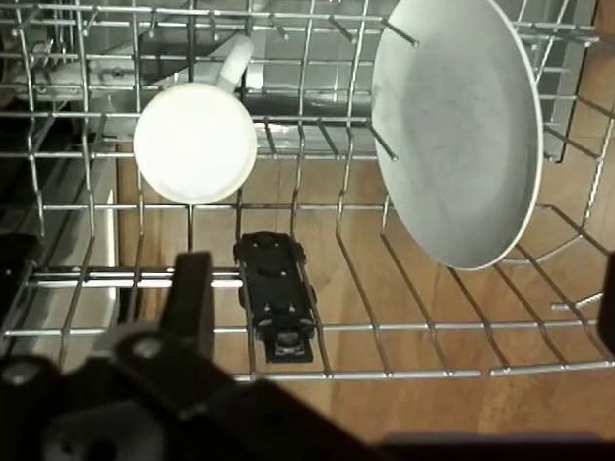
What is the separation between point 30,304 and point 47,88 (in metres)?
0.17

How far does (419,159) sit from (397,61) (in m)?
0.08

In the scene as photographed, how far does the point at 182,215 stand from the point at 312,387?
47.7 cm

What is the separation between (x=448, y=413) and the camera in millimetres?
1547

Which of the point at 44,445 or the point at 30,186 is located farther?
the point at 30,186

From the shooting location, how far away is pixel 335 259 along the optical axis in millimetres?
1343

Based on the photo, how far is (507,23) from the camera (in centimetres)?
42.1

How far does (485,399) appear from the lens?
154.1 cm

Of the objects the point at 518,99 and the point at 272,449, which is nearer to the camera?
the point at 272,449

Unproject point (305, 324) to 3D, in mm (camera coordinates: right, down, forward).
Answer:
(-2, 66, 507)

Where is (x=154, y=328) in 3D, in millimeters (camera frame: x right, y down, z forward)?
(-25, 16, 120)

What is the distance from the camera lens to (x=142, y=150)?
1.538 ft

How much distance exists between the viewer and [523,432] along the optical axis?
1590 millimetres

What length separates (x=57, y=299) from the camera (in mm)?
567

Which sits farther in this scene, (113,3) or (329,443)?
(113,3)

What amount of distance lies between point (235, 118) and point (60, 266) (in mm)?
218

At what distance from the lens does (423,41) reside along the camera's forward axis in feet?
1.67

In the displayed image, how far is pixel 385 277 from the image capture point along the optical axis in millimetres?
1372

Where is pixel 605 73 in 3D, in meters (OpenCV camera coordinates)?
(0.509, -0.270, 1.250)

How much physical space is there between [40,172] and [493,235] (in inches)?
14.48

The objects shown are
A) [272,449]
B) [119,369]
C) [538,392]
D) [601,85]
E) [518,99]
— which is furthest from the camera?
[538,392]

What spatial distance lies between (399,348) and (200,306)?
135.4cm

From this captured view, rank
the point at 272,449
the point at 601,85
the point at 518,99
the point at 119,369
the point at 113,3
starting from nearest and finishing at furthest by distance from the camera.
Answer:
the point at 272,449, the point at 119,369, the point at 518,99, the point at 113,3, the point at 601,85
